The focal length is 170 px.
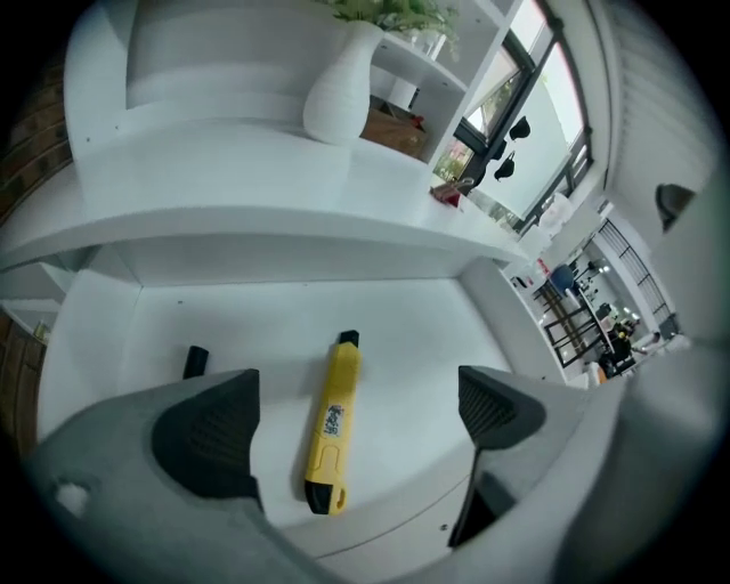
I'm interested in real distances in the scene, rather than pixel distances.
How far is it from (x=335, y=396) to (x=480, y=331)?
0.880 ft

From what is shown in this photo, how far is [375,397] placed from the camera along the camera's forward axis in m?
0.15

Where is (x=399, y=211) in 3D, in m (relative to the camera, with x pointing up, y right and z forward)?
(0.055, 0.027, 0.118)

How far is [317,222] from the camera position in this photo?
8.6cm

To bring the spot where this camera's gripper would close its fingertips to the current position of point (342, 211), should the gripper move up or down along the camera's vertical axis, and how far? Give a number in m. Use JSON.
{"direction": "up", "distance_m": 0.095}

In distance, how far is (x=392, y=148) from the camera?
35.4 cm

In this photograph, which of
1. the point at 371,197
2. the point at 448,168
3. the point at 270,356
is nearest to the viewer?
the point at 371,197

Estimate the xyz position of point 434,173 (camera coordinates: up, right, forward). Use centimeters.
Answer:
(29.4, 18.3, 37.9)

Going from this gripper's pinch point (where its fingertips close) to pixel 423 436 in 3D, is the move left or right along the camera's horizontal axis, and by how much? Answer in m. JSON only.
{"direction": "right", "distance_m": 0.054}

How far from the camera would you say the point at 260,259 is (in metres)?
0.16

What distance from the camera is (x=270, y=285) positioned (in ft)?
0.61

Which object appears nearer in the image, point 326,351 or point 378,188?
point 378,188

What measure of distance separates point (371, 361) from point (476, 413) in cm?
11.7

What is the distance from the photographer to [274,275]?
0.18 m

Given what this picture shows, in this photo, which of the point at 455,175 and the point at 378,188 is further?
the point at 455,175

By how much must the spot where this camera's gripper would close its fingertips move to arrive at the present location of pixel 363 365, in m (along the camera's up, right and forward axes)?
(-0.027, -0.008, 0.059)

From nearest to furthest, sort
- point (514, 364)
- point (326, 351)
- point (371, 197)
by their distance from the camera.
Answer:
point (371, 197) < point (326, 351) < point (514, 364)

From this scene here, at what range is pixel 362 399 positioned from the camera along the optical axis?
147 mm

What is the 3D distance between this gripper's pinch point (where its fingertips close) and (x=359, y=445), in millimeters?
87

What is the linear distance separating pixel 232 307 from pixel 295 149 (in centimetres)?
18.3

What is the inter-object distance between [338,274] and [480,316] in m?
0.28

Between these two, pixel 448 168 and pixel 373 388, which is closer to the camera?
pixel 373 388

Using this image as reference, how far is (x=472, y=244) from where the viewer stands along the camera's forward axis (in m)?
0.15

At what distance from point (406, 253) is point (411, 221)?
11.6 cm

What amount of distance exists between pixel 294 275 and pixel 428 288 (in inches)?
8.34

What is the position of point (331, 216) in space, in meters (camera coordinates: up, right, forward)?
(0.038, -0.017, 0.086)

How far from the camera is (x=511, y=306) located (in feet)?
0.81
